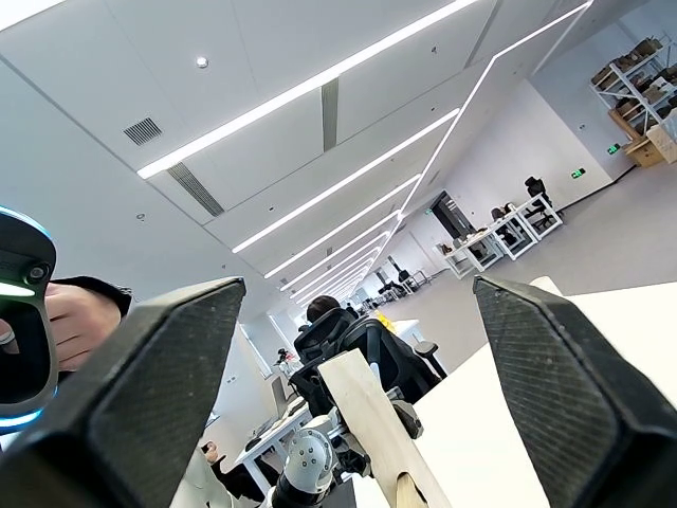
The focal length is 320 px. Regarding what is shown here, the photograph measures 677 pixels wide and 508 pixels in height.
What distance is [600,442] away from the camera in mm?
60

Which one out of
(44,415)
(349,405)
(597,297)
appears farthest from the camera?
(597,297)

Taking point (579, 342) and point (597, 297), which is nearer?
point (579, 342)

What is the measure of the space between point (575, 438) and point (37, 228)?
27.0 cm

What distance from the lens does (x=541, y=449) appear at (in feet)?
0.238

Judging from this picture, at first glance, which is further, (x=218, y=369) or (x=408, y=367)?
(x=408, y=367)

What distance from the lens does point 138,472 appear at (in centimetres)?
4.9

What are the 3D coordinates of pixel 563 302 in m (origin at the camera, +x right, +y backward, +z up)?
(0.042, -0.064, -0.007)

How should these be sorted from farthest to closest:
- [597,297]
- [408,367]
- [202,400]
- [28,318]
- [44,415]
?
[408,367]
[597,297]
[28,318]
[202,400]
[44,415]

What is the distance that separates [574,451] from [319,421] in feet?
1.230

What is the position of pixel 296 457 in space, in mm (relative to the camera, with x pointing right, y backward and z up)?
(-67, -386, -227)

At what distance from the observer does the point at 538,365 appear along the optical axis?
0.232ft

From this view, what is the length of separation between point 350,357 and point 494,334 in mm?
218

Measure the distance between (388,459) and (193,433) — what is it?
0.231 metres

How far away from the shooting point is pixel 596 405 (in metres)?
0.059

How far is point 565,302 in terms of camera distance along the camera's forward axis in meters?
0.064

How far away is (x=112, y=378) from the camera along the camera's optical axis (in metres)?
0.045

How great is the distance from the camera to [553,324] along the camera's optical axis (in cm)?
6.3

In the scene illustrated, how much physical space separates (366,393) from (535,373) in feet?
0.727

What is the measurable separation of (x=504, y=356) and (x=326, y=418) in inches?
14.20

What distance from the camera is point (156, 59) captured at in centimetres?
154.2

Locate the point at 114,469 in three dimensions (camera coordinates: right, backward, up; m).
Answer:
(-0.033, -0.044, -0.028)

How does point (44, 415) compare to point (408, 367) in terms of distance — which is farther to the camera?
point (408, 367)
